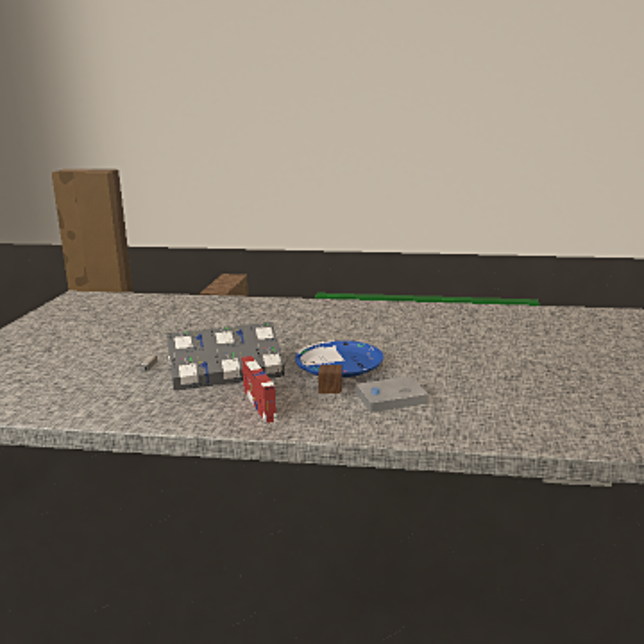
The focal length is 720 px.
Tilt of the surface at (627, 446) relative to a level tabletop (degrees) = 0
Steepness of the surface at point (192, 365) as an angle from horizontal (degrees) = 23
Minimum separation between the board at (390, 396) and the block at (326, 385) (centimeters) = 2.1
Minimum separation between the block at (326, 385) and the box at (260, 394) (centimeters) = 8.1
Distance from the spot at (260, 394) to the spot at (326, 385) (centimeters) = 11.4
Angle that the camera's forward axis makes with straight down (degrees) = 71
